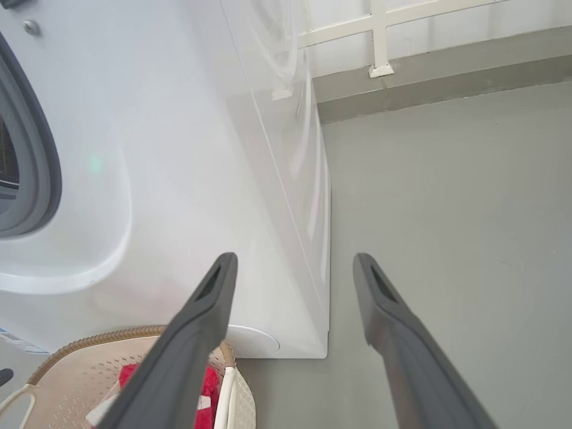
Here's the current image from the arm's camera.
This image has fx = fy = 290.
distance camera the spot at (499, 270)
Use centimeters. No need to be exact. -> Roughly 43 cm.
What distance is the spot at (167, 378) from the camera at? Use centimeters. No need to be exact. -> Somewhere near 6 cm.
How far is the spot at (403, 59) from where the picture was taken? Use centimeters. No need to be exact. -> Roughly 94 cm.
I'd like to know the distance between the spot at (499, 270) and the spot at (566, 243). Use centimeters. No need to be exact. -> roughly 11 cm
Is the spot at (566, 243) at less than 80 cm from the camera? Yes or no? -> yes
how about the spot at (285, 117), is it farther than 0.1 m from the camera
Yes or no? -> yes
